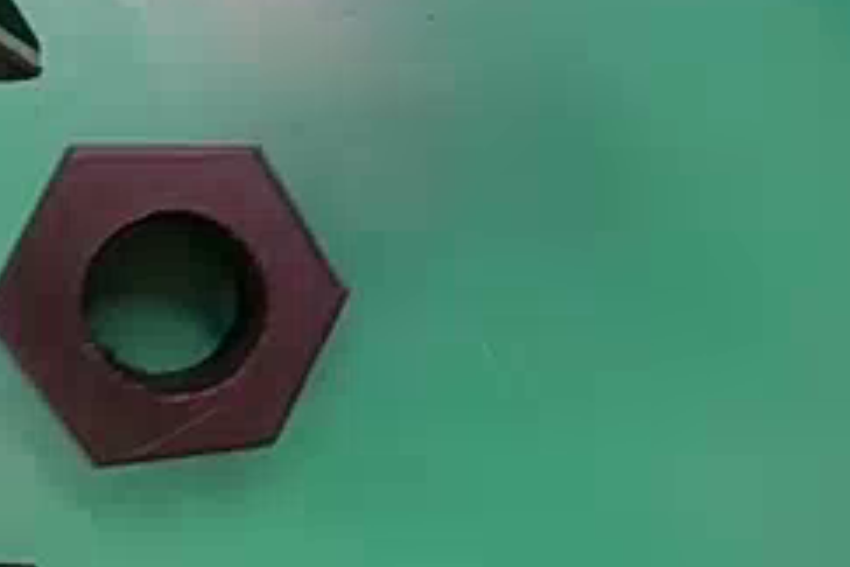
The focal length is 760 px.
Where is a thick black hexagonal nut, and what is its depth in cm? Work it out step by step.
Pixel: (218, 407)
Edges: (88, 449), (251, 148)
Apparent size = sqrt((251 - 88)^2 + (449 - 148)^2) = 342 px
True size ≈ 9.3 cm
Depth = focal length * true size / apparent size = 760 * 9.3 / 342 = 20.7 cm
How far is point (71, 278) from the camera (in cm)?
19.7
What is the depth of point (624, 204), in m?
0.314
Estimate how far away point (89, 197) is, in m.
0.195
